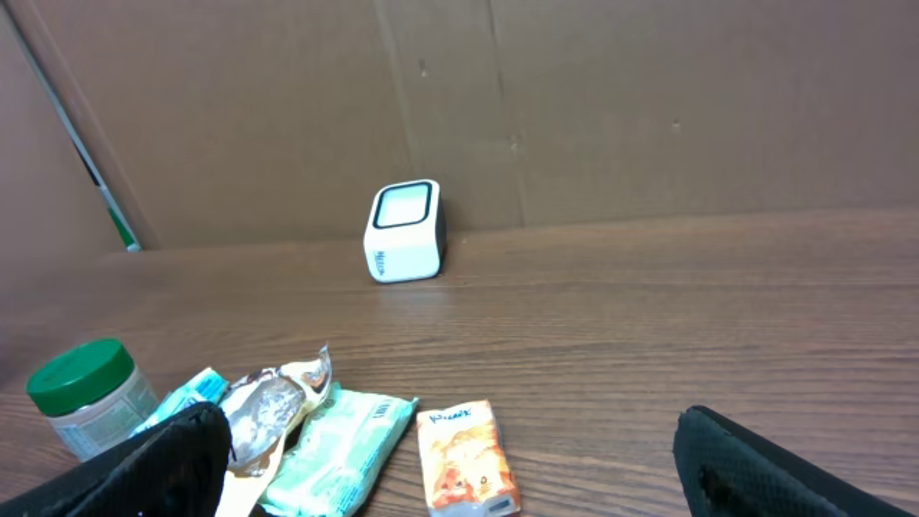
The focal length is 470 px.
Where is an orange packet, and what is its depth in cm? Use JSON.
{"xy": [470, 483], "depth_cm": 26.3}
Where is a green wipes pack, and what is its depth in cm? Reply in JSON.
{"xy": [333, 461], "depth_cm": 30.3}
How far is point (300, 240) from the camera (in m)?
0.784
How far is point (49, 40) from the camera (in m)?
0.779
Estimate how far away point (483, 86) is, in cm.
57.6
